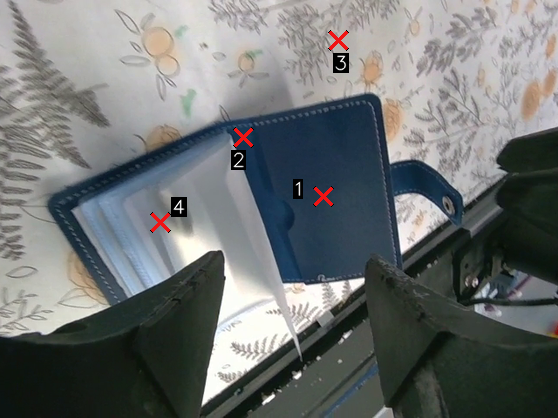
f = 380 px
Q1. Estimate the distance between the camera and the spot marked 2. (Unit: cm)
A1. 18.1

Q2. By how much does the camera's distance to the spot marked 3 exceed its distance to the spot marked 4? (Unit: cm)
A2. 4.5

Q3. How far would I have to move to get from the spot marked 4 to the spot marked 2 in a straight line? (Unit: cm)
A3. 5.5

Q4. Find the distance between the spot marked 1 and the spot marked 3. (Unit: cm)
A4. 9.5

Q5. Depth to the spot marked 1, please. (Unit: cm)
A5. 18.7

